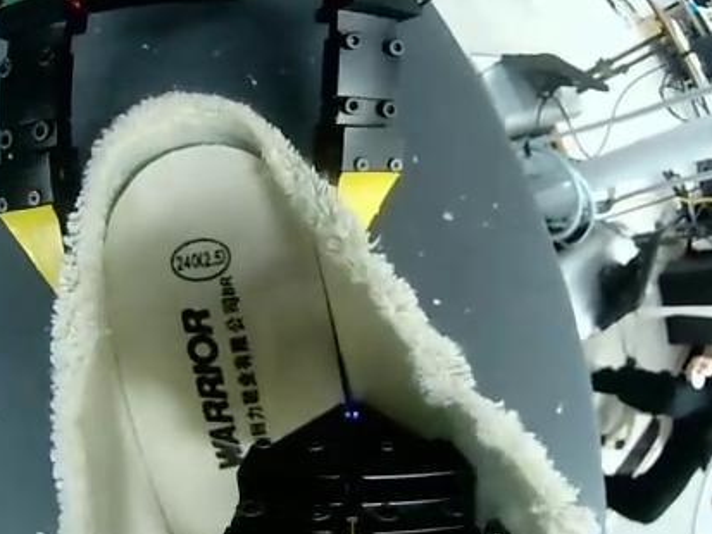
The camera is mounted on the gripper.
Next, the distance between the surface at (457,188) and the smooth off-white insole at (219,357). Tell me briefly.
roughly 0.123 m
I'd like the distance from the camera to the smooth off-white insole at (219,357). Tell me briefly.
Depth: 0.096 m.
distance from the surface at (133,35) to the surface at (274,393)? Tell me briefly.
Roughly 0.163 m.
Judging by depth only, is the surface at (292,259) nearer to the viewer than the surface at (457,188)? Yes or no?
yes
